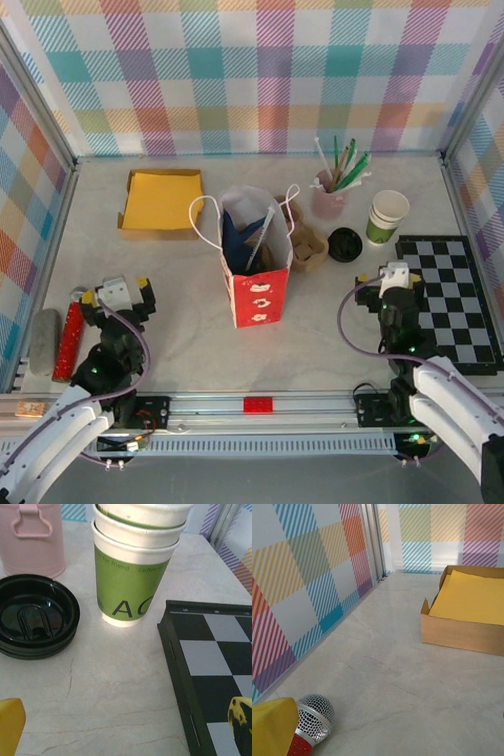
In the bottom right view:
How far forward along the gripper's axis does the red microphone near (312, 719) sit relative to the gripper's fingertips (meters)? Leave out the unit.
0.075
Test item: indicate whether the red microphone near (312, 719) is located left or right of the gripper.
left
